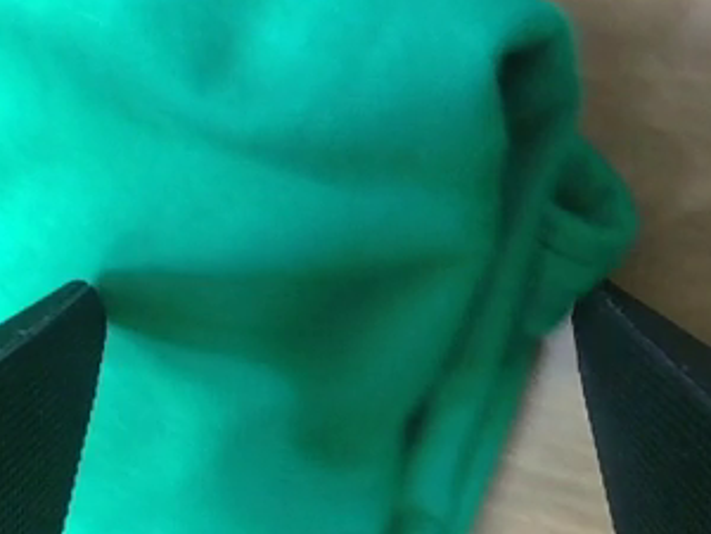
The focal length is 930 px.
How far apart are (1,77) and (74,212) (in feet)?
0.085

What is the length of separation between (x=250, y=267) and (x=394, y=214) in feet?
0.080

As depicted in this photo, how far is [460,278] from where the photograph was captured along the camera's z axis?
144 millimetres

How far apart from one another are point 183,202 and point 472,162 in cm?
4.6

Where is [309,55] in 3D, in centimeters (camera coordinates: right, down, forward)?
(-0.7, -3.1, 13.4)

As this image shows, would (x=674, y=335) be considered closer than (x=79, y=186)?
Yes

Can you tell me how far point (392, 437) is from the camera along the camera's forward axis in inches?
6.31

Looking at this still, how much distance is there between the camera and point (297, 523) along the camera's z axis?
0.539ft

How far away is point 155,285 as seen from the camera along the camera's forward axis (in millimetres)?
152

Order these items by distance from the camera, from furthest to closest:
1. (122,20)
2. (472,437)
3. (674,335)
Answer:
(472,437) → (122,20) → (674,335)

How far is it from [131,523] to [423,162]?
8.4cm

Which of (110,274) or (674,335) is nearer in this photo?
(674,335)

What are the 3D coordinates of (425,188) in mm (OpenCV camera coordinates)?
(10, -12, 136)

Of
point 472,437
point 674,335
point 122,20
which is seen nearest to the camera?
point 674,335

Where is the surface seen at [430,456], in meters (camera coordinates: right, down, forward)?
(0.013, 0.032, 0.162)

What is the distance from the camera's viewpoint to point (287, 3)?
0.134 metres

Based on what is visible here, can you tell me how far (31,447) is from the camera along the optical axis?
0.124m

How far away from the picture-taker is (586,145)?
13.9cm

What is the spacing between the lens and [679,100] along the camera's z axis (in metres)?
0.134

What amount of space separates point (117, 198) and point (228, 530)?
0.197 feet

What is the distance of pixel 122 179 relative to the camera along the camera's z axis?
15.0 centimetres

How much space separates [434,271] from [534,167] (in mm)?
22
